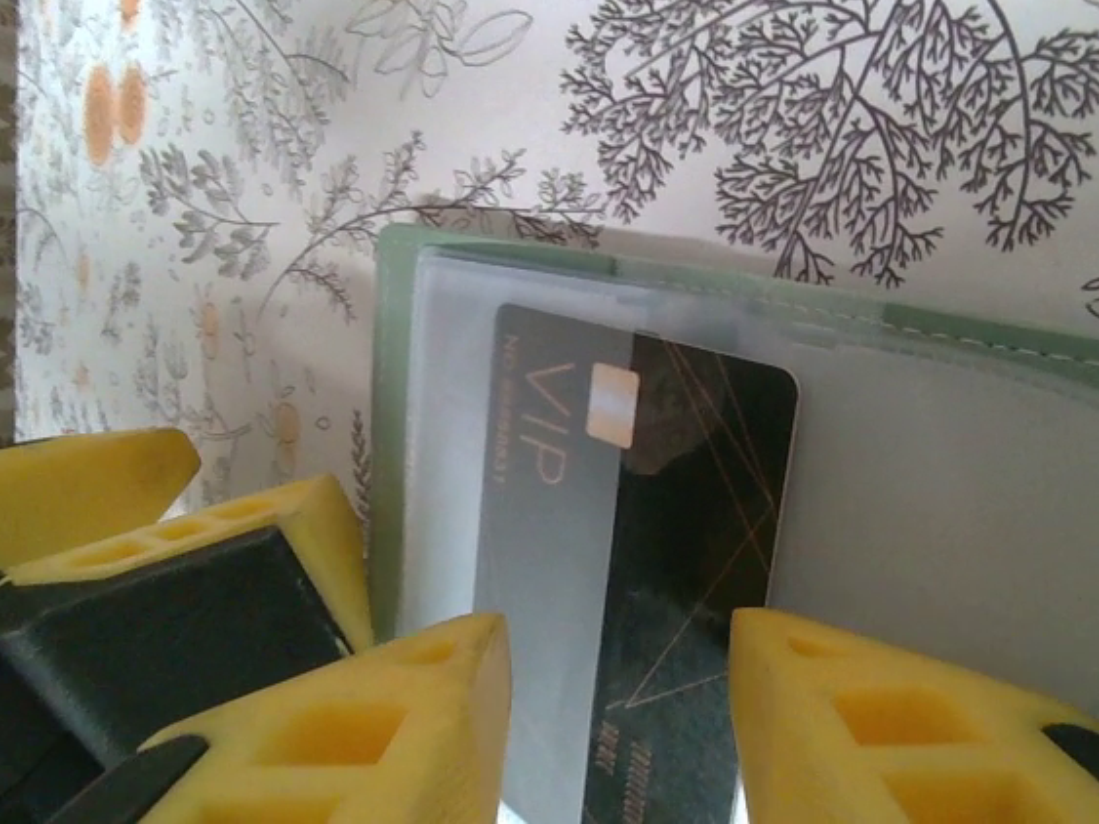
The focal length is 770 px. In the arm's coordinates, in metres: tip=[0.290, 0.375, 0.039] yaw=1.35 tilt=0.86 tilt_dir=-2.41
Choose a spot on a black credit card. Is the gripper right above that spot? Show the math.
Black credit card: at (637, 448)
Going straight down, the gripper lands at: (687, 618)
Error right in the image ≈ -0.007 m
Error up in the image ≈ 0.023 m
Image right, in the arm's axes = (cos(yaw), sin(yaw)) = (cos(1.35), sin(1.35)) = (0.219, 0.976)
Image up, in the arm's axes = (-sin(yaw), cos(yaw)) = (-0.976, 0.219)
Move = error right × image right + error up × image up = -0.007 × (0.219, 0.976) + 0.023 × (-0.976, 0.219) = (-0.024, -0.002) m
New position = tip + move = (0.290, 0.375) + (-0.024, -0.002) = (0.266, 0.373) m
Length of the move = √((-0.024)² + (-0.002)²) = 0.024 m
Lined up (within 0.02 m)? 0.024 ≥ 0.02, so no
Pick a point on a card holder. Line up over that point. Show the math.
Card holder: at (1006, 506)
Going straight down, the gripper lands at: (687, 618)
Error right in the image ≈ 0.039 m
Error up in the image ≈ 0.019 m
Image right, in the arm's axes = (cos(yaw), sin(yaw)) = (cos(1.35), sin(1.35)) = (0.219, 0.976)
Image up, in the arm's axes = (-sin(yaw), cos(yaw)) = (-0.976, 0.219)
Move = error right × image right + error up × image up = 0.039 × (0.219, 0.976) + 0.019 × (-0.976, 0.219) = (-0.010, 0.042) m
New position = tip + move = (0.290, 0.375) + (-0.010, 0.042) = (0.280, 0.417) m
Length of the move = √((-0.010)² + 0.042²) = 0.043 m
Lined up before moving (within 0.02 m)? 0.043 ≥ 0.02, so no
